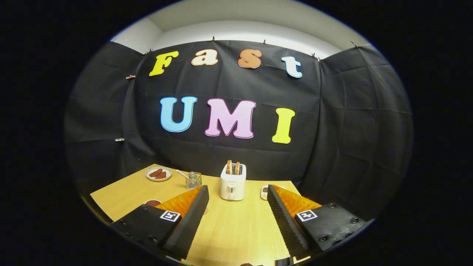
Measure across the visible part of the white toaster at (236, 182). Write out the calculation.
Physical size ≈ 11.4 cm
Opposite edges: (220, 182), (245, 182)
Apparent size = 245 - 220 = 25 px
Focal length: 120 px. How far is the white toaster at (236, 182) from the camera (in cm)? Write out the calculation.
Depth = focal length * physical size / apparent size = 120 * 11.4 / 25 = 54.7 cm
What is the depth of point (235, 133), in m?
0.86
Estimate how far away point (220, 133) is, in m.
0.86
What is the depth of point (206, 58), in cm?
81.3
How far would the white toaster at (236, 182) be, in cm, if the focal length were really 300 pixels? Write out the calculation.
Depth = focal length * physical size / apparent size = 300 * 11.4 / 25 = 136.8 cm
